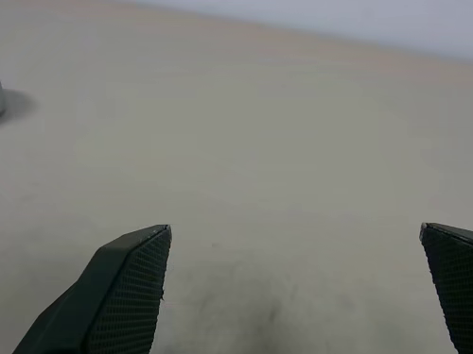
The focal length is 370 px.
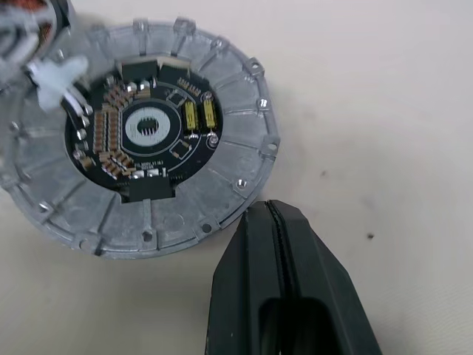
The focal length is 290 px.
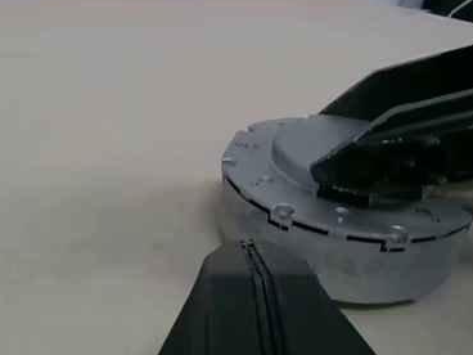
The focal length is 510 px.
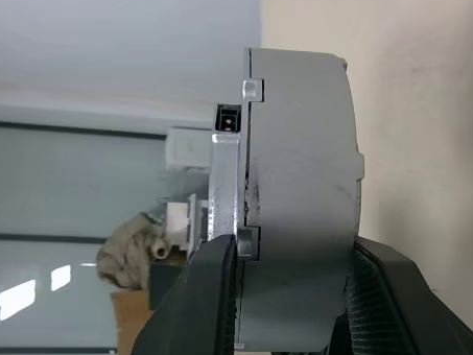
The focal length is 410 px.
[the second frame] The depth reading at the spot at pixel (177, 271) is 10cm.
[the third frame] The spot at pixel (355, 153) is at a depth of 15cm.
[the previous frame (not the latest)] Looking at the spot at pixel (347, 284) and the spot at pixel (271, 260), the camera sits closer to the spot at pixel (271, 260).
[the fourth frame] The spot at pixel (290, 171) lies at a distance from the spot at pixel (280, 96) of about 2cm.
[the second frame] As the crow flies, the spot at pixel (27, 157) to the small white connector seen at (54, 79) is 3cm.
